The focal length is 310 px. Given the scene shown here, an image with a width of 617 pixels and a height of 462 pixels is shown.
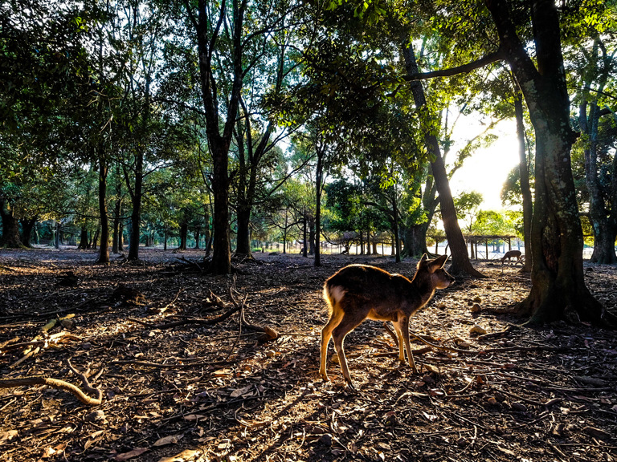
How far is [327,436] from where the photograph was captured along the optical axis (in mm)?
2642

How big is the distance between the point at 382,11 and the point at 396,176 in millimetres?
3434

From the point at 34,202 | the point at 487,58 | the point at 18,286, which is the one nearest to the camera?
the point at 487,58

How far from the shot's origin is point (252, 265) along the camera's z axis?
62.7 feet

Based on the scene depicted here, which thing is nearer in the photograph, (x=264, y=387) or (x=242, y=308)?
(x=264, y=387)

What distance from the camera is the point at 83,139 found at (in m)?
7.26

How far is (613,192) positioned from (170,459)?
30752mm

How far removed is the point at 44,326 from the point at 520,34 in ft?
39.0

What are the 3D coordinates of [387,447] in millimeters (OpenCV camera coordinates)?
(628, 1753, 2578)

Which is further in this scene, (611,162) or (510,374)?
(611,162)

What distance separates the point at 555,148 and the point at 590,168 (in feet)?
68.8

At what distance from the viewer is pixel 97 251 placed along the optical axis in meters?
37.4

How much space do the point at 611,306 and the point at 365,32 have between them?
26.7 feet

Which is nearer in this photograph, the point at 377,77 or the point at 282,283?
the point at 377,77

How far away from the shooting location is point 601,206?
21.6 metres

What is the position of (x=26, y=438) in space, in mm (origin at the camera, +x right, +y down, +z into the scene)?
(-2290, 1685, 2422)

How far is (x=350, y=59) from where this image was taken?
6690mm

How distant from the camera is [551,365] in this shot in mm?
4245

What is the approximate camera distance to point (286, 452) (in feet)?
8.09

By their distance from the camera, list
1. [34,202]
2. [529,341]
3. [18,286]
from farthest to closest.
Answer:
[34,202], [18,286], [529,341]

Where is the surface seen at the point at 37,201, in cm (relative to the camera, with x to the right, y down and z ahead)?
(-2429, -260, 2674)

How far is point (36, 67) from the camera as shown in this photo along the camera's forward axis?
500cm

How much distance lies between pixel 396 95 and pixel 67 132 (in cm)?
741
